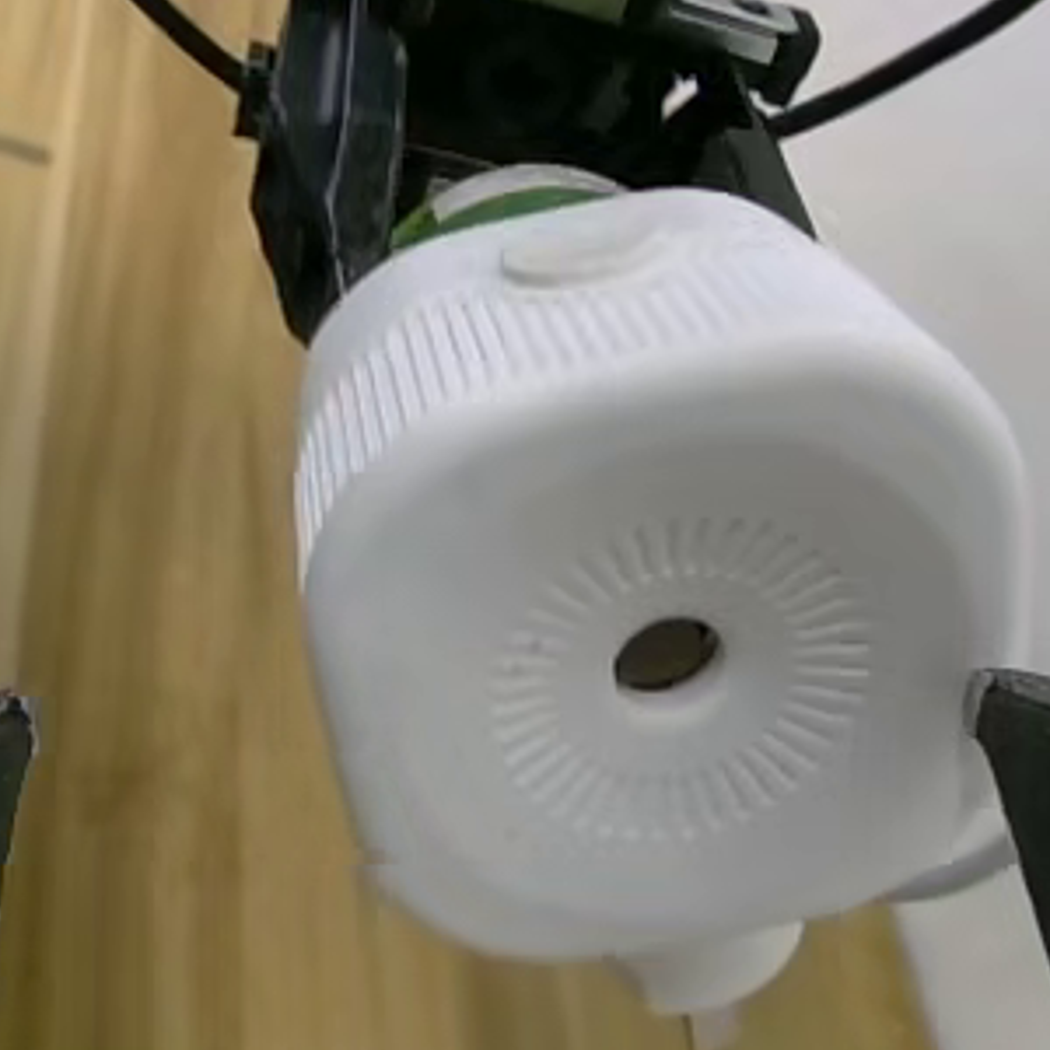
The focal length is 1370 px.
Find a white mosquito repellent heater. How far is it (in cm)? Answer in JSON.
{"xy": [666, 523], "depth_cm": 10.9}
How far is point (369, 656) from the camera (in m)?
0.110
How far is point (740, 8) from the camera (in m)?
0.210
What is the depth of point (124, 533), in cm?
37.9
